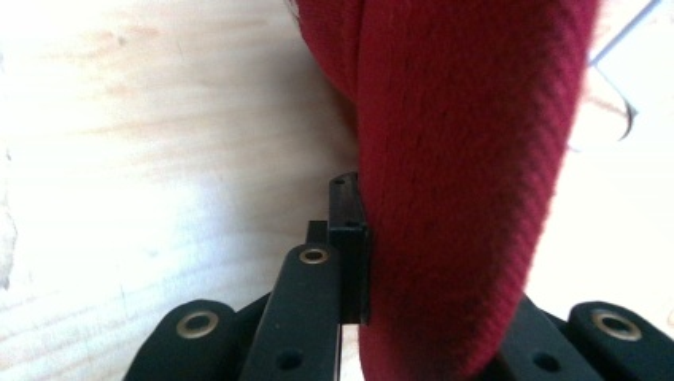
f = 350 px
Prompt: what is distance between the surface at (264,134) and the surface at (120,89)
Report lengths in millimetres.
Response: 84 mm

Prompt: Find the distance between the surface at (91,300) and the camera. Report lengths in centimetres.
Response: 13.9 cm

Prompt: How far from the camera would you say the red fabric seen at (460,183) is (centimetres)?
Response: 5.4 cm

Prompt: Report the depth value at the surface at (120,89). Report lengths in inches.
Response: 7.5 in

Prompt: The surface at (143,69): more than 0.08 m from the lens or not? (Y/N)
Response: Y

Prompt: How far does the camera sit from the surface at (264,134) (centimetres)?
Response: 19.7 cm

